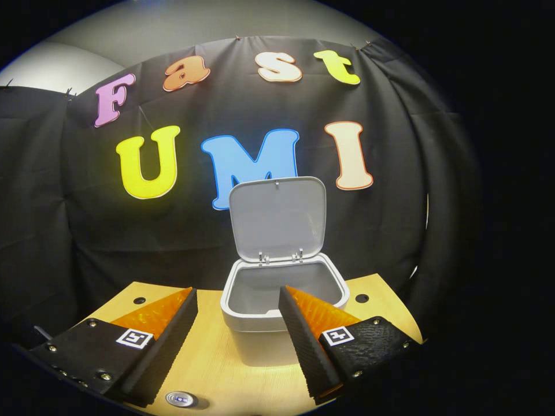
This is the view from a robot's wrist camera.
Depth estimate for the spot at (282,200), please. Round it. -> About 35 centimeters.
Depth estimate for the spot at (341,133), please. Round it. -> About 62 centimeters.
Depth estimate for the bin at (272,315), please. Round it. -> About 20 centimeters.
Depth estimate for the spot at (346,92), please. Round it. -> About 59 centimeters.
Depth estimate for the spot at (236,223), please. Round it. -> About 35 centimeters.
